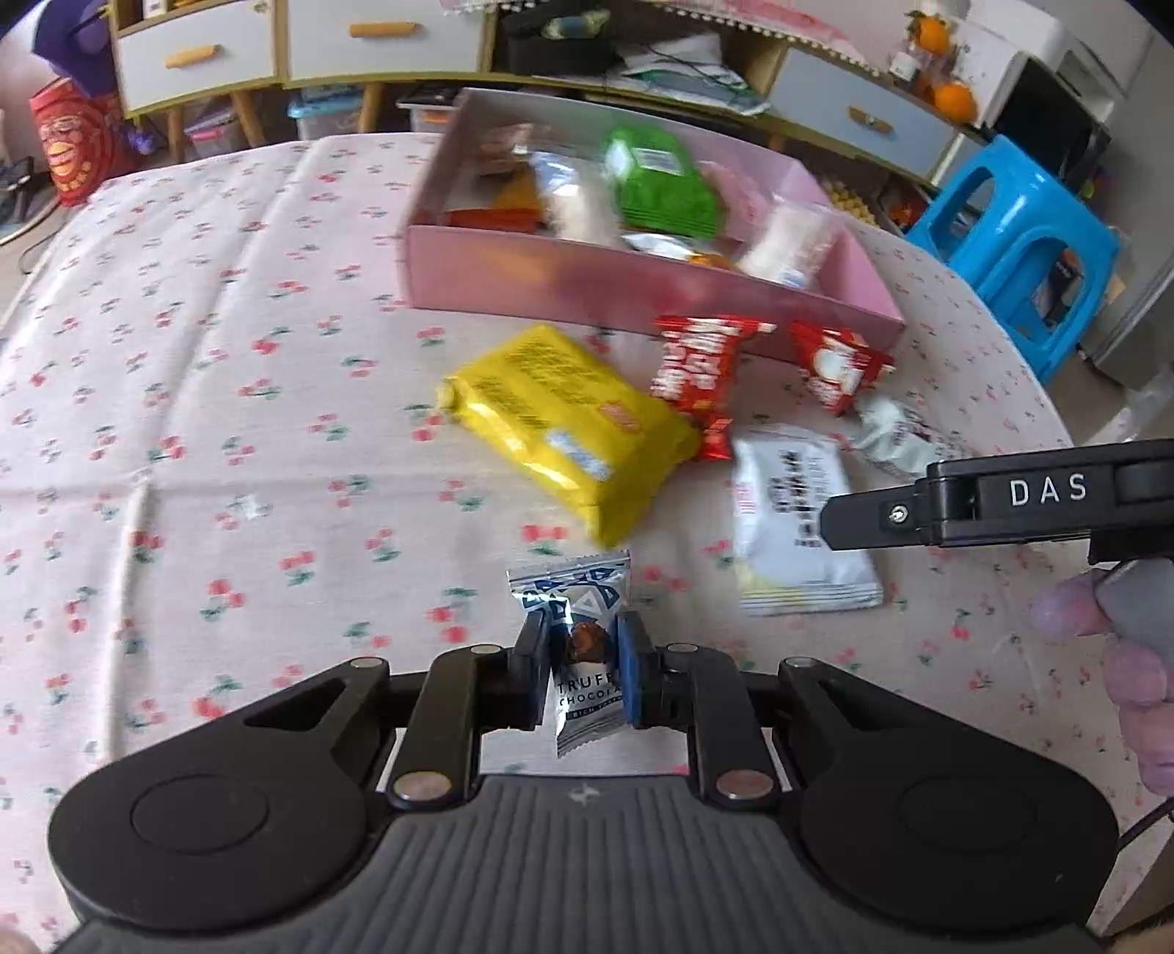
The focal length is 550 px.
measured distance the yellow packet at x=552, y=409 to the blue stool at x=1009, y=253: 97.1 centimeters
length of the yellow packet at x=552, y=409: 8.0 centimeters
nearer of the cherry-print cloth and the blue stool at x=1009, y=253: The cherry-print cloth
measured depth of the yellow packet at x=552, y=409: 18.9 centimeters
